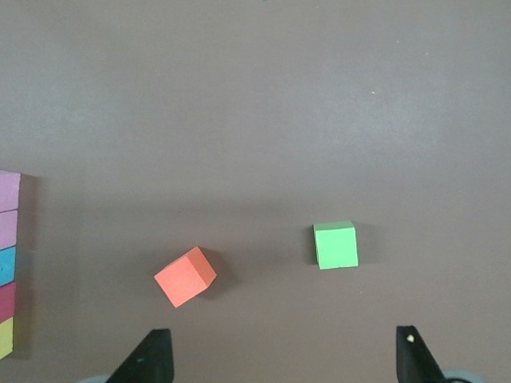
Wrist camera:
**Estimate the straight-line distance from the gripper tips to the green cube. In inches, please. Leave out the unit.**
15.9

